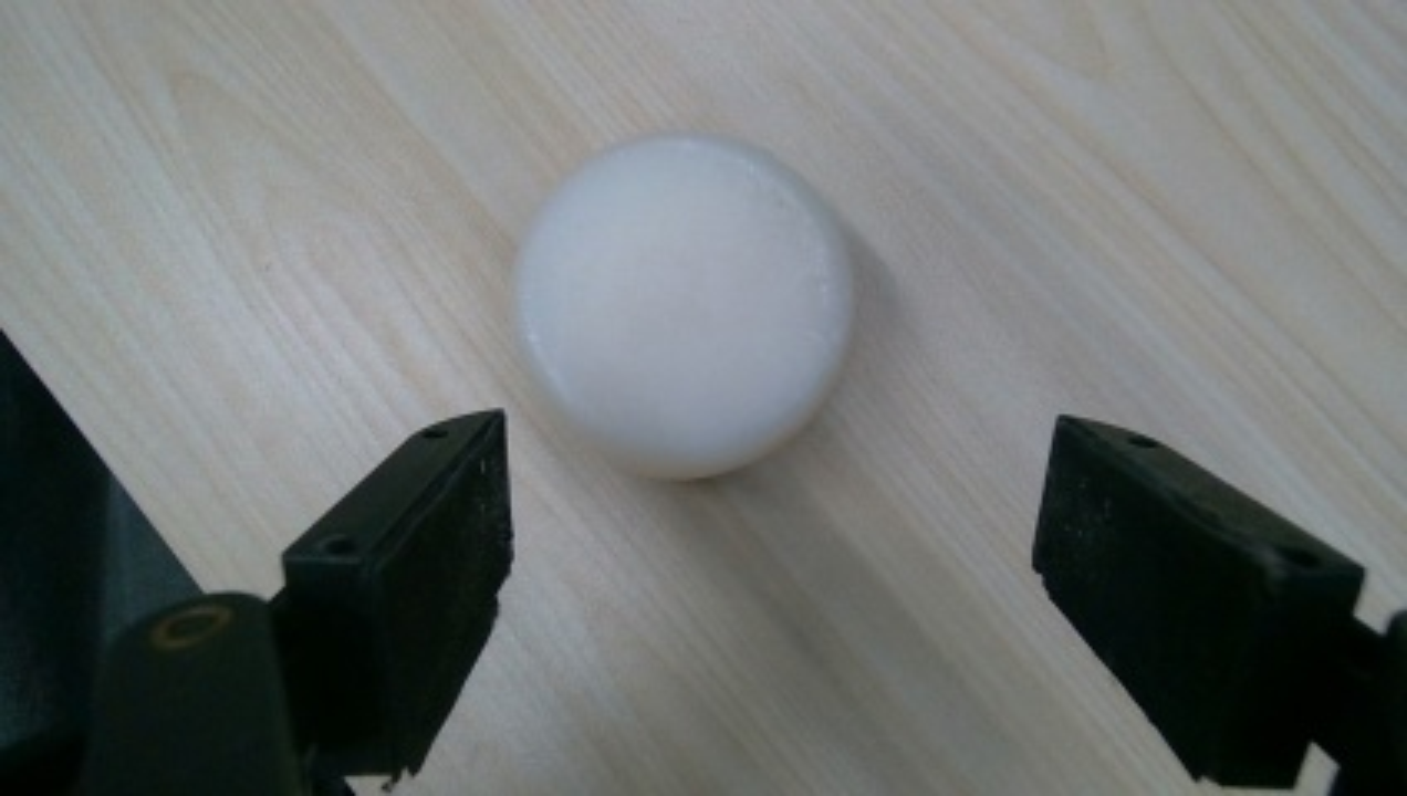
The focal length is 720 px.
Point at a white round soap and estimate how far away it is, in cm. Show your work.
Pixel: (685, 290)
Edges: (566, 183), (805, 422)
Size in the image = √((805 − 566)² + (422 − 183)²) = 338 px
Real size ≈ 6.2 cm
Depth = focal length × real size / size in the image = 720 × 6.2 / 338 = 13.2 cm
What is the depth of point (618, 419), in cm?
13.0
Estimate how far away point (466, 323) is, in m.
0.167
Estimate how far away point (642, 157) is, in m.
0.134
